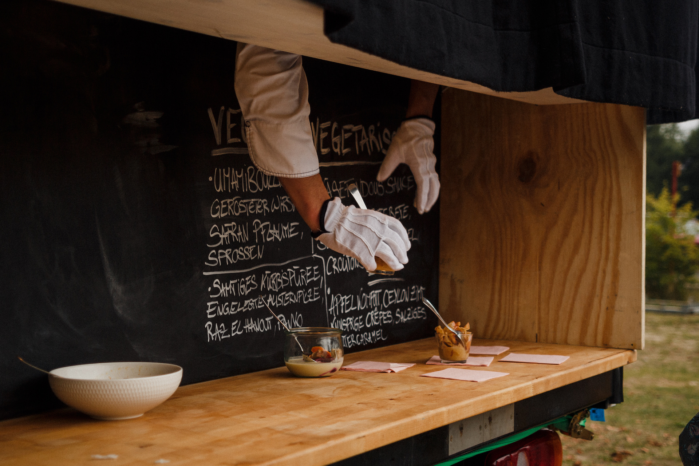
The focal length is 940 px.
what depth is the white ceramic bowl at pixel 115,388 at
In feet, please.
4.9 feet.
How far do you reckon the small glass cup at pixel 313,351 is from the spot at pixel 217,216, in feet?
1.1 feet.
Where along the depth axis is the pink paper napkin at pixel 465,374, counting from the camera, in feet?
6.0 feet.
